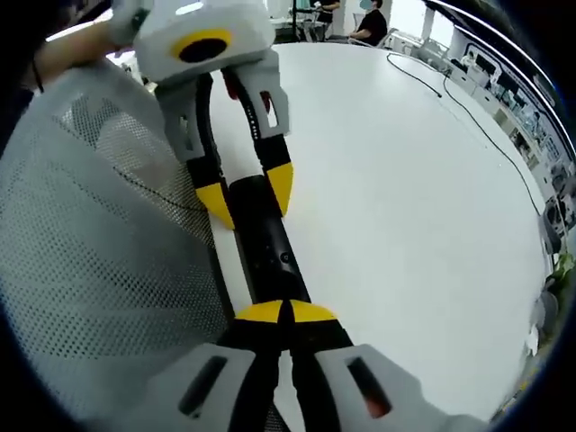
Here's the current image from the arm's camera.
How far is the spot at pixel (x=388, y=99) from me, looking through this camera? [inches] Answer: 11.0 inches.
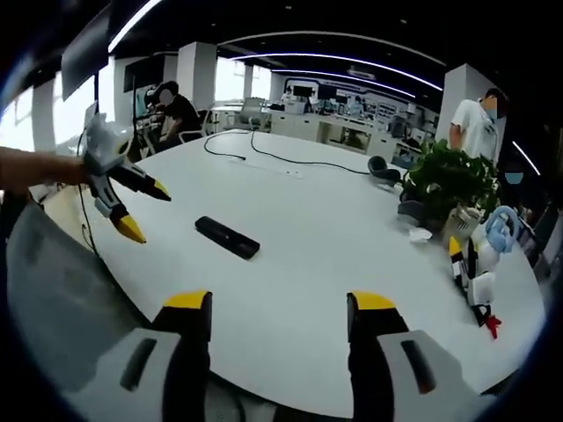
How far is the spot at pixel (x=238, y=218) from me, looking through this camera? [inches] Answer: 16.2 inches.
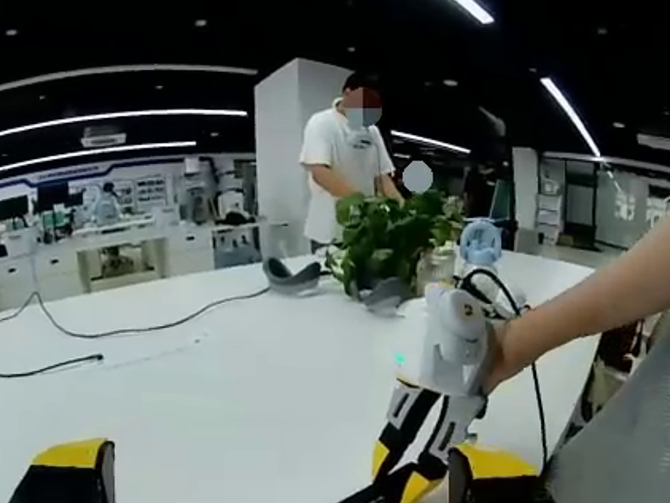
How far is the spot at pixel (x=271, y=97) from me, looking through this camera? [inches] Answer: 128.6 inches.
